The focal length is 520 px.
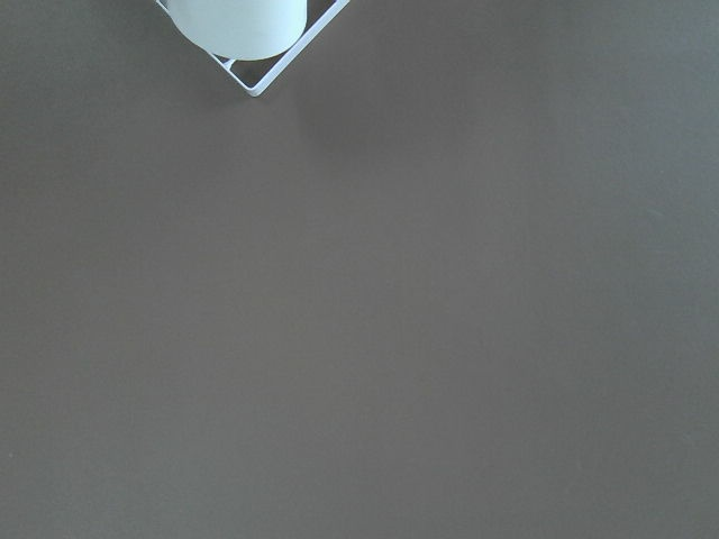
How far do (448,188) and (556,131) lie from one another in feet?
0.283

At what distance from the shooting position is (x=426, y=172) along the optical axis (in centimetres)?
37.3

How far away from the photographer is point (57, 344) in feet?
1.238

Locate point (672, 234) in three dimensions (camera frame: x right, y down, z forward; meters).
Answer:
(0.223, -0.028, 0.373)

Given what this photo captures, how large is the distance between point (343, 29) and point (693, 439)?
38.7cm

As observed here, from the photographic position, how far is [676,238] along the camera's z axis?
0.373 m

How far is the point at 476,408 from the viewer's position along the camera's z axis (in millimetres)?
376

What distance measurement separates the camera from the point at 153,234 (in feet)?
1.232

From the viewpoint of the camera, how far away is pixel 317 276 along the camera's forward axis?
375 mm

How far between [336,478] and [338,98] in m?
0.273

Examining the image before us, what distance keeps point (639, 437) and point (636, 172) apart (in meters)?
0.190

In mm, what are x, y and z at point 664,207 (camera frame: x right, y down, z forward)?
(217, -47, 373)

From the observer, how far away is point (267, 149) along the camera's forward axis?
374mm

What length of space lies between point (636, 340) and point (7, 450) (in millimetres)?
462

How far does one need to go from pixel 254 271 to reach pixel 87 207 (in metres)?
0.129

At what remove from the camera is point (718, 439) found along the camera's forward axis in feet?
1.229

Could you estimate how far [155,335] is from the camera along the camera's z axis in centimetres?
37.7

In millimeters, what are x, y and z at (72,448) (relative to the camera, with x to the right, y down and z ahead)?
(-209, 128, 378)
